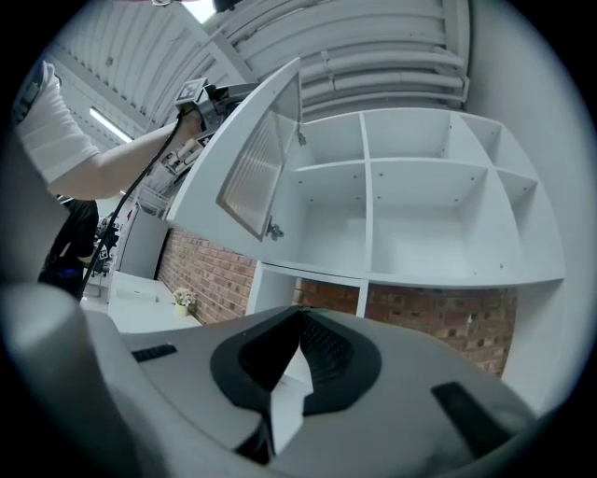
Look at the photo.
Q1. Along the viewing direction, how far away is the small plant located at (x=184, y=302)?
A1. about 79.2 centimeters

Q2. Need the closer of the spot at pixel (x=251, y=263) and the empty shelves located at (x=421, y=205) to the camera.
A2. the empty shelves located at (x=421, y=205)

Q3. Length of the straight line joining the spot at pixel (x=220, y=279) and the empty shelves located at (x=421, y=205)?
A3. about 119.8 centimeters

